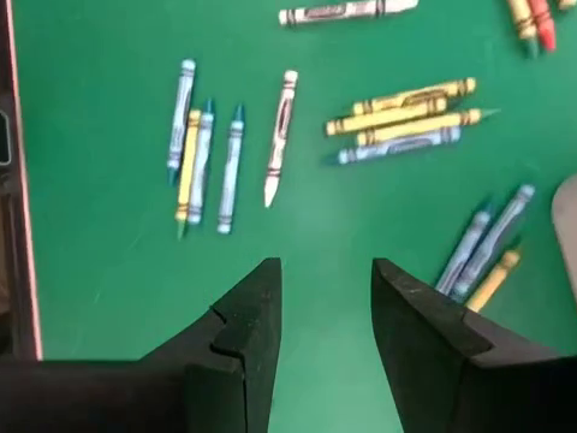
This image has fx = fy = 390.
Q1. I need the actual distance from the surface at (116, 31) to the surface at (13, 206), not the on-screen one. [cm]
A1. 15.9 centimetres

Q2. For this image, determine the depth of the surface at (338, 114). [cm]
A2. 26.4 centimetres

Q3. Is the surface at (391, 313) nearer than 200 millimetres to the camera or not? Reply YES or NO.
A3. YES

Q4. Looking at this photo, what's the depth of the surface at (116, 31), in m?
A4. 0.298 metres

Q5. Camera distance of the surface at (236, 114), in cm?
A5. 27.4 centimetres

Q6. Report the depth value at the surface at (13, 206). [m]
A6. 0.311 metres

